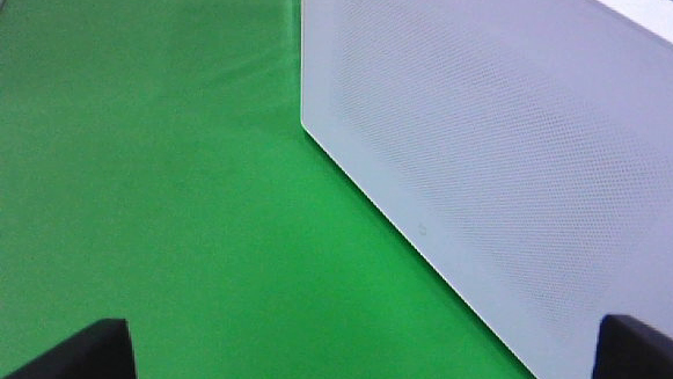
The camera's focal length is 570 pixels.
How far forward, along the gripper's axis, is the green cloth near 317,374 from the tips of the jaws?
Around 0.210 m forward.
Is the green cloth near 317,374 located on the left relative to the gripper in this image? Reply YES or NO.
YES
